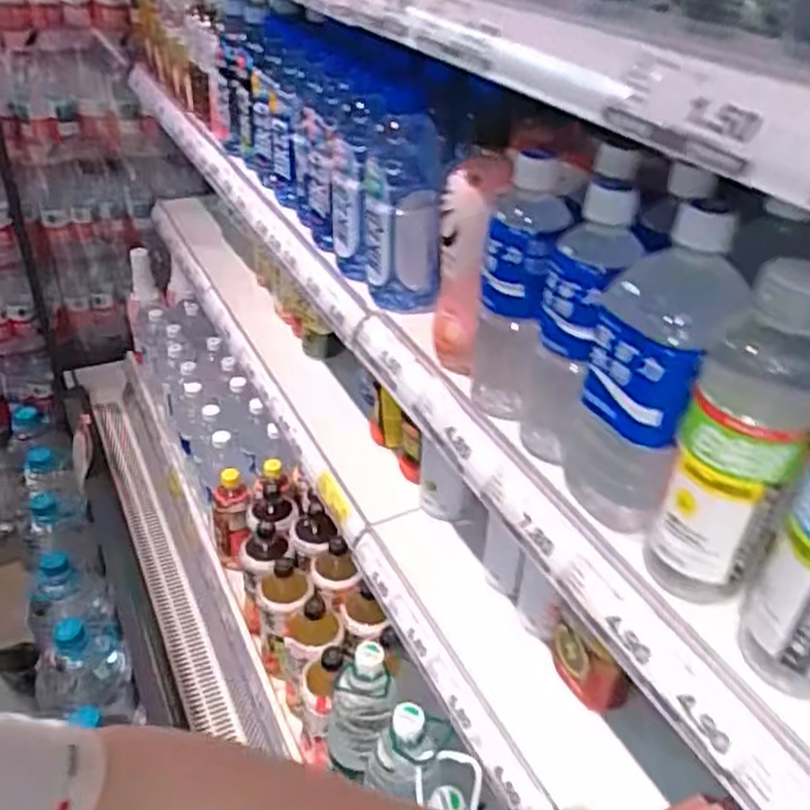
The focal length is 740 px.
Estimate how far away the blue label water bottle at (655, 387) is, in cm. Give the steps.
Edge pixels: (724, 201), (586, 511)
Physical size: about 20.9 cm
Size in the image = sqrt((724 - 586)^2 + (511 - 201)^2) = 339 px
Depth = focal length * physical size / size in the image = 740 * 20.9 / 339 = 45.6 cm
